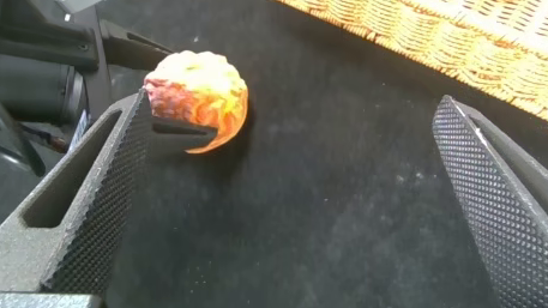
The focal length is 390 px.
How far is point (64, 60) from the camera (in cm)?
20.2
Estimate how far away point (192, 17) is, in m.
0.367
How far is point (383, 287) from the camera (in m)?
0.245
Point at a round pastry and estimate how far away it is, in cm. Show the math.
Pixel: (196, 86)
Edge pixels: (165, 58), (234, 135)
Size in pixels = √((234 − 165)² + (135 − 58)²) = 103 px
Actual size ≈ 7.4 cm
Distance = focal length × actual size / size in pixels = 390 × 7.4 / 103 = 28.0 cm
